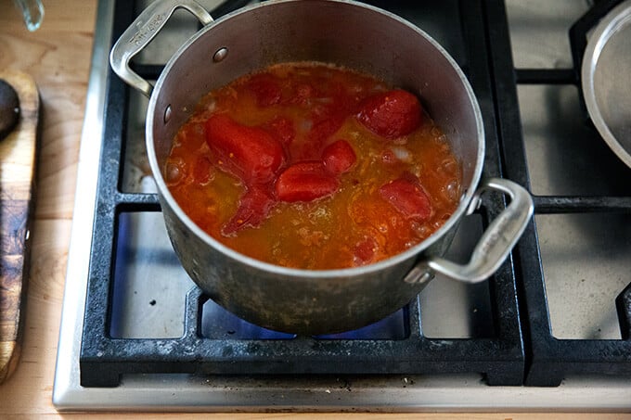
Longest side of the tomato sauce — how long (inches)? 8.1
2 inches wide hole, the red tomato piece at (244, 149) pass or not Yes
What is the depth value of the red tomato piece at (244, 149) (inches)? 34.3
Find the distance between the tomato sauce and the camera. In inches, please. 34.5
